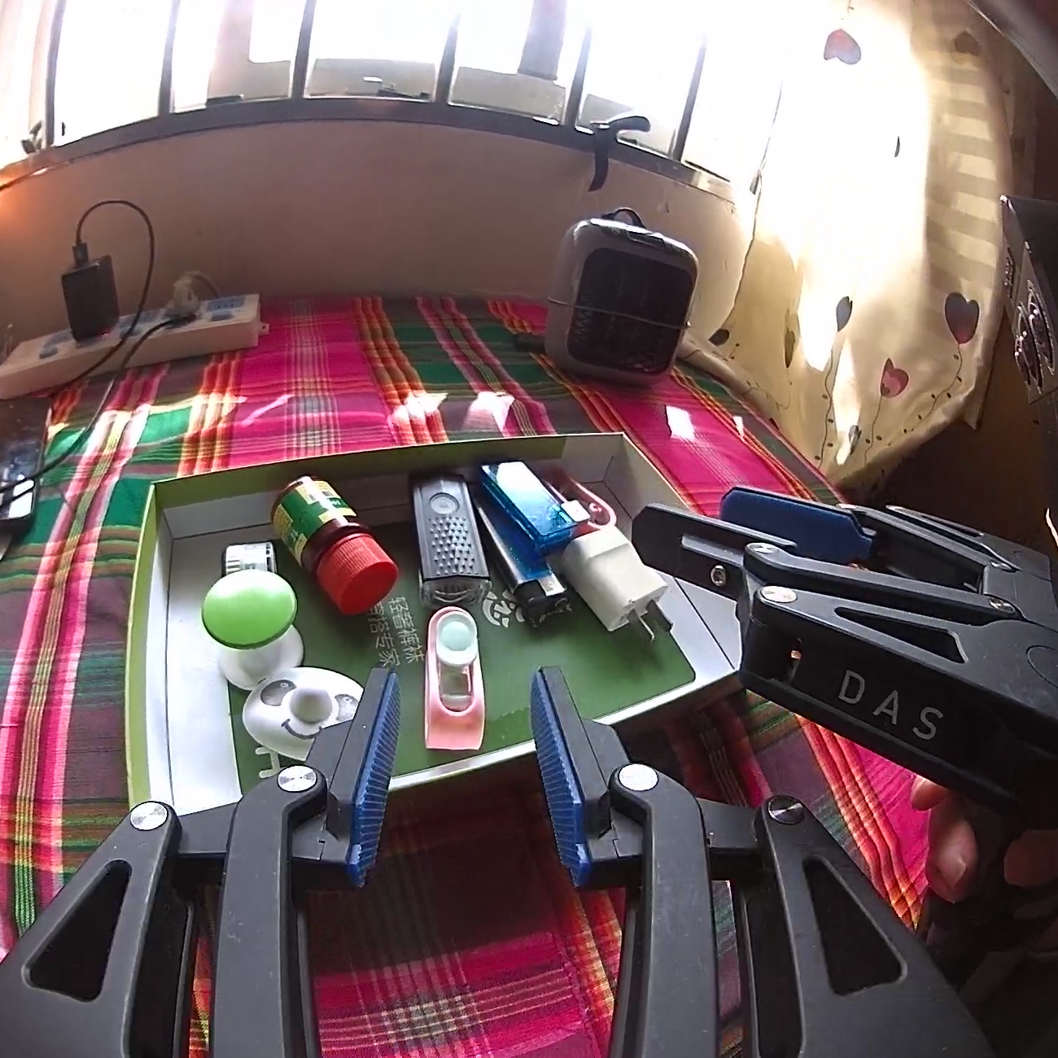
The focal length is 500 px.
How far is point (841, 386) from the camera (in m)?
0.444
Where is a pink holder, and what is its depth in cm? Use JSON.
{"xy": [455, 688], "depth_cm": 16.1}
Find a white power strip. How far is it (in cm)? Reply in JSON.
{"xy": [225, 325], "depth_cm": 34.1}
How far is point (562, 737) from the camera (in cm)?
9.1
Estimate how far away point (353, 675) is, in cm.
18.2
